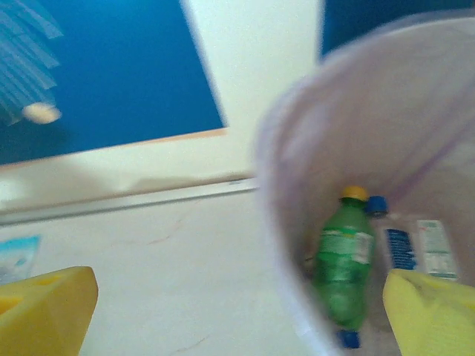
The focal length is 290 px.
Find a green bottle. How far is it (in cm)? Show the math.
Pixel: (344, 257)
Endpoints: (317, 253), (372, 261)
Size in pixels = √((372 − 317)² + (261 − 253)²) = 56 px
Actual size ≈ 5.6 cm
Distance = focal length × actual size / size in pixels = 290 × 5.6 / 56 = 29.0 cm
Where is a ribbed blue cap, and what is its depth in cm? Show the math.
Pixel: (376, 205)
Endpoints: (376, 196), (376, 216)
Size in pixels = 216 − 196 = 20 px
Actual size ≈ 2.7 cm
Distance = focal length × actual size / size in pixels = 290 × 2.7 / 20 = 39.1 cm
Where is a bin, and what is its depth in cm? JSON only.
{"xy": [381, 122], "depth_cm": 28.8}
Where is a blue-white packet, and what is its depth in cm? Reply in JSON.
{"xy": [17, 251], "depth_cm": 52.3}
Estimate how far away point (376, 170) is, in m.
0.348
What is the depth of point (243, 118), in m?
0.401
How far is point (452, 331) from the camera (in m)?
0.066
